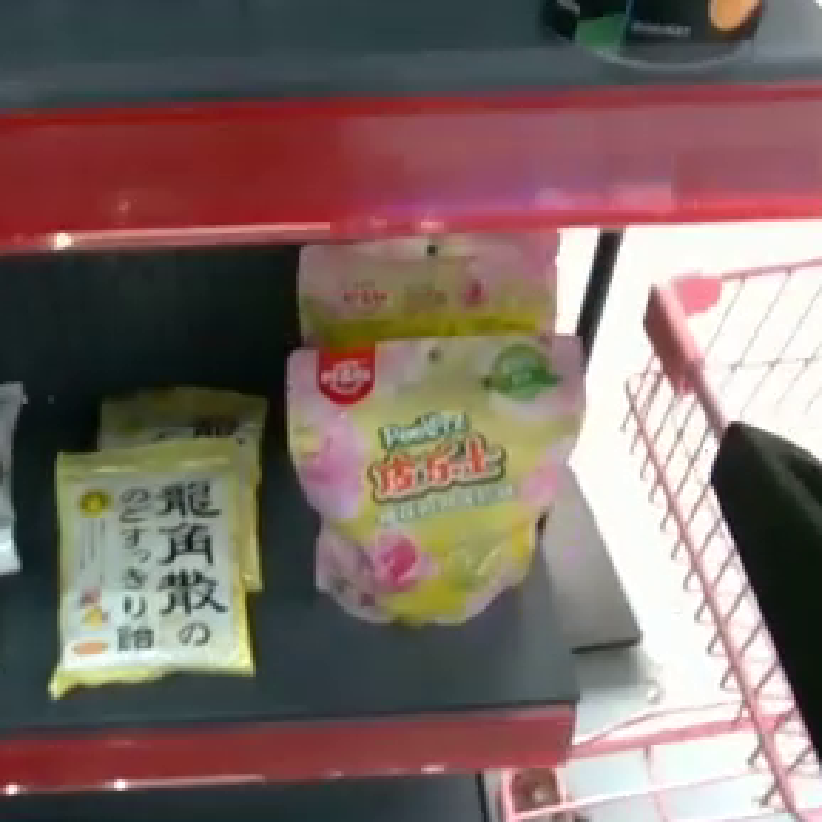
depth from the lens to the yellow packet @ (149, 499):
65.9 centimetres.
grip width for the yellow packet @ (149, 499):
12.0 centimetres.
